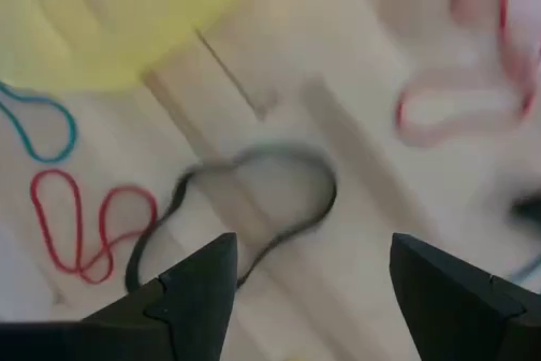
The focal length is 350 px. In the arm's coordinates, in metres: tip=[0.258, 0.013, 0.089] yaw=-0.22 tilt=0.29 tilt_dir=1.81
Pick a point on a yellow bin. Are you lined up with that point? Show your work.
Yellow bin: pixel (54, 44)
Where the gripper would land: (328, 207)
Gap right in the image ~ -0.169 m
Gap up in the image ~ 0.100 m
Image right, in the arm's axes = (cos(yaw), sin(yaw)) = (cos(-0.22), sin(-0.22)) = (0.976, -0.218)
Image up, in the arm's axes = (-sin(yaw), cos(yaw)) = (0.218, 0.976)
Move = gap right * image right + gap up * image up = -0.169 * (0.976, -0.218) + 0.100 * (0.218, 0.976) = (-0.143, 0.134) m
Goal = tip + move = (0.258, 0.013) + (-0.143, 0.134) = (0.115, 0.147) m
Distance to move = sqrt((-0.143)**2 + 0.134**2) = 0.196 m
Lined up (within 0.02 m)? 0.196 >= 0.02, so no
